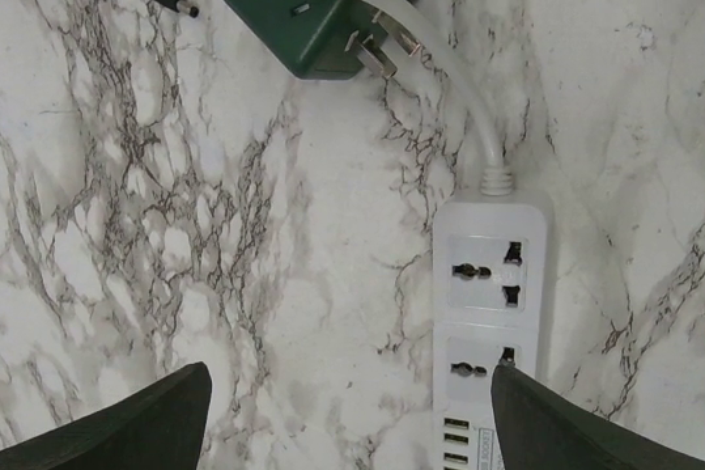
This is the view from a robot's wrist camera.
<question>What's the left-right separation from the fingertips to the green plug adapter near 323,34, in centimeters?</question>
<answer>Left: 1.1 centimeters</answer>
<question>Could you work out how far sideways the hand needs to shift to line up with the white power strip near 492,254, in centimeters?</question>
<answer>Right: 5.8 centimeters</answer>
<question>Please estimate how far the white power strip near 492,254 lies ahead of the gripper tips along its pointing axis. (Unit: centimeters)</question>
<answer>7.9 centimeters</answer>
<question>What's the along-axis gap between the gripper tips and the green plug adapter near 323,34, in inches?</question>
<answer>4.6 inches</answer>
